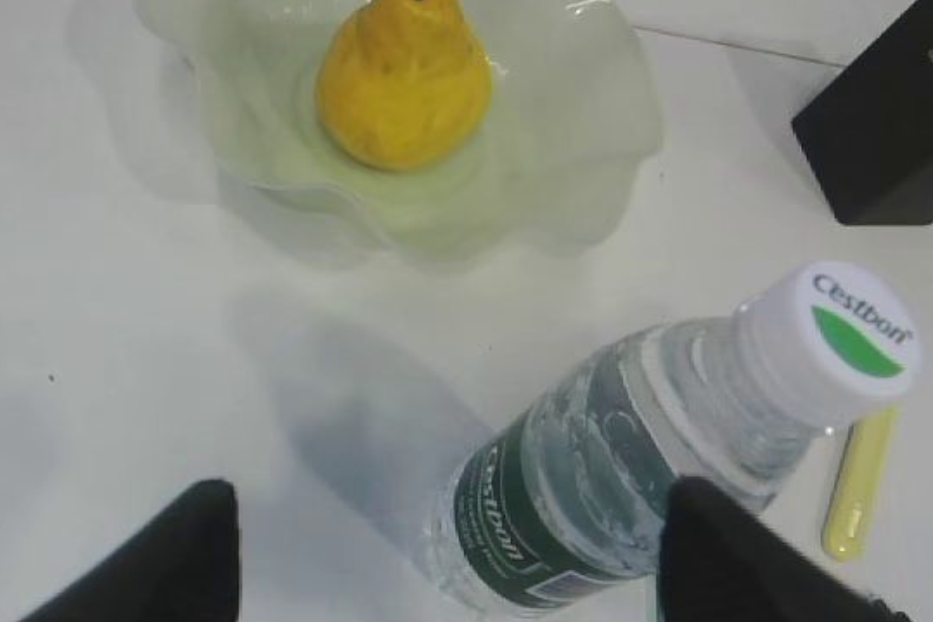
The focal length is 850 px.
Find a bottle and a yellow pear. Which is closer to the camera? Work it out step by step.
Bottle: pixel (549, 517), depth ≈ 23.2 cm
Yellow pear: pixel (404, 82), depth ≈ 33.1 cm
Compare the depths: 23.2 < 33.1
Answer: bottle
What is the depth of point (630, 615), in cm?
32.1
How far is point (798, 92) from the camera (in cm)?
51.8
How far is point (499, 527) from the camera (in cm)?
25.5
